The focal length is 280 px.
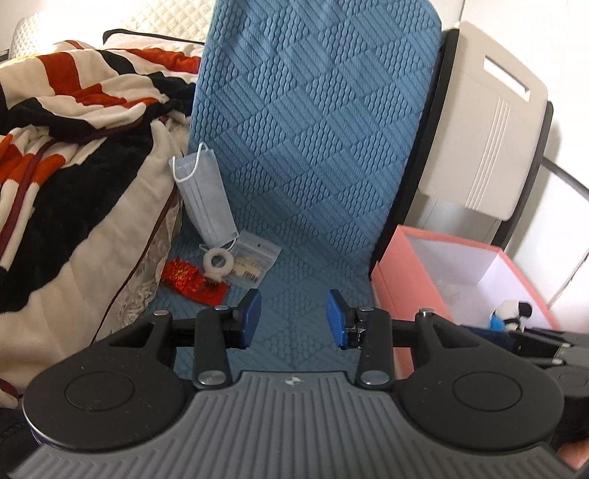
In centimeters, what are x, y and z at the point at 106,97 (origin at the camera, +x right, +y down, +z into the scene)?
(-35.7, -25.3, 39.0)

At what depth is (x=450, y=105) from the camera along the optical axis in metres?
0.374

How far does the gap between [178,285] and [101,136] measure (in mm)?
251

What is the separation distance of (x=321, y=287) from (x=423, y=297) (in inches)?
6.83

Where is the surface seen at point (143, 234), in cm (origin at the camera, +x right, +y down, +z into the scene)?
(-18.8, 0.4, 30.8)

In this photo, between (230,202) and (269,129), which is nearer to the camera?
(269,129)

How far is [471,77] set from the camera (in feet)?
1.143

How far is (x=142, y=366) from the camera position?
0.059 metres

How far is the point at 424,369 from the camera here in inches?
2.34

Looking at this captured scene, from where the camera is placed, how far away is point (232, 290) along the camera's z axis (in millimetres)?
405

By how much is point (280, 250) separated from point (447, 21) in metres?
1.278

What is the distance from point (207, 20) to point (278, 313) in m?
1.141

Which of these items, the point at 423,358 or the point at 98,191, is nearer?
the point at 423,358

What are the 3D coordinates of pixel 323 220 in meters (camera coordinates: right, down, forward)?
(0.051, -0.019, 0.476)

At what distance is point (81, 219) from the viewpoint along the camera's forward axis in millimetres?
219

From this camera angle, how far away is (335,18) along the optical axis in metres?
0.315

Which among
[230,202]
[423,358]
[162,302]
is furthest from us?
[230,202]

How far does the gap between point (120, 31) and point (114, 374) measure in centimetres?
138.2

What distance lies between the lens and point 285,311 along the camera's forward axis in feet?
1.297

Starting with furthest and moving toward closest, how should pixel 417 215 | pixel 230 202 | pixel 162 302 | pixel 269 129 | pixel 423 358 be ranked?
pixel 417 215
pixel 230 202
pixel 269 129
pixel 162 302
pixel 423 358

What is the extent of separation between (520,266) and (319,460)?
786mm

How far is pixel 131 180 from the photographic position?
301 millimetres

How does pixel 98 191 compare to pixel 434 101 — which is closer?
pixel 98 191
